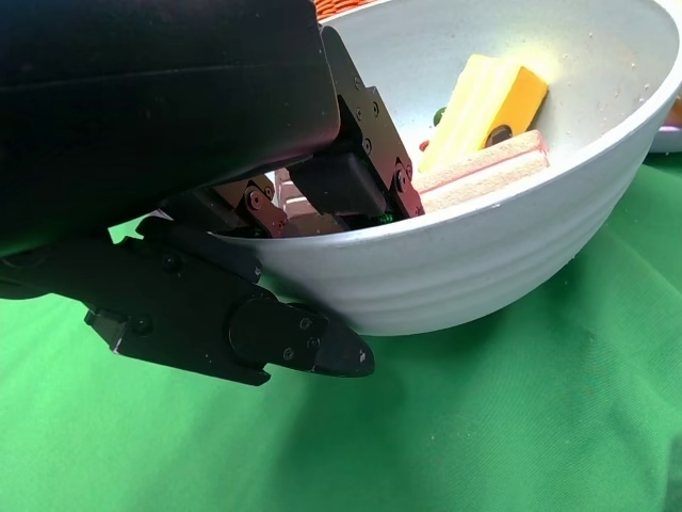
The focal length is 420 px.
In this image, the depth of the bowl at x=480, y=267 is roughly 4.5in.
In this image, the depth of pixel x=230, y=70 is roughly 2.7in.
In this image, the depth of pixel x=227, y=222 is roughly 4.8in.
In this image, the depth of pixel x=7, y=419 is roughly 8.1in.
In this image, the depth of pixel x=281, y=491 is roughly 5.9in.
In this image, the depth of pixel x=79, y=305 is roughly 10.4in.
